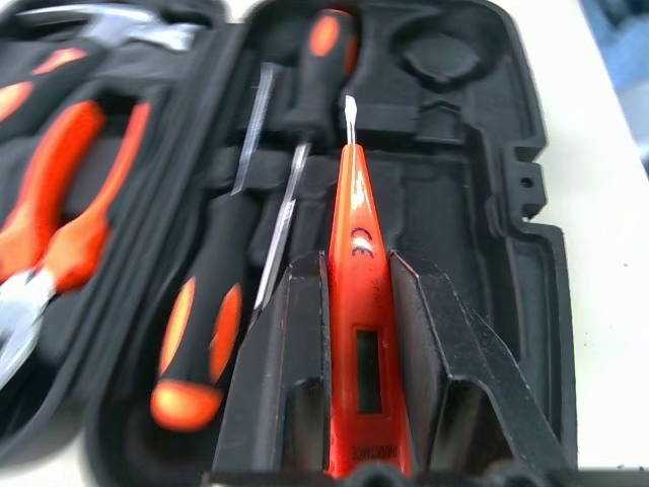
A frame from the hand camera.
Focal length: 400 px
**I'm trying to tell which is farther from the camera, point 626,127 or the slim orange screwdriver at 352,194.**
point 626,127

**Depth estimate for point 149,62, please.**
20.9 cm

**how far away is point 202,39 from the camera in this shot**
21.5 cm

